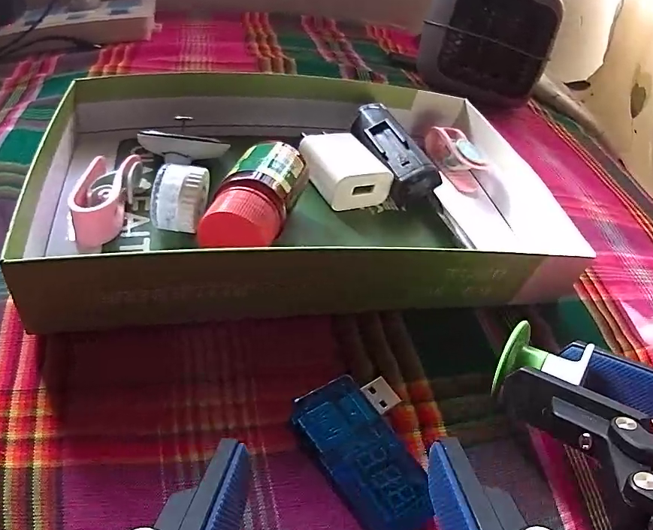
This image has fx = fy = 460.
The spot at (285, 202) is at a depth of 18.1 centimetres.
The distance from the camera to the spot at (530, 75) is 37.2 centimetres.
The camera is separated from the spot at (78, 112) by 22.4 centimetres.
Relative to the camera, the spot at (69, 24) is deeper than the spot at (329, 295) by 15.7 centimetres.
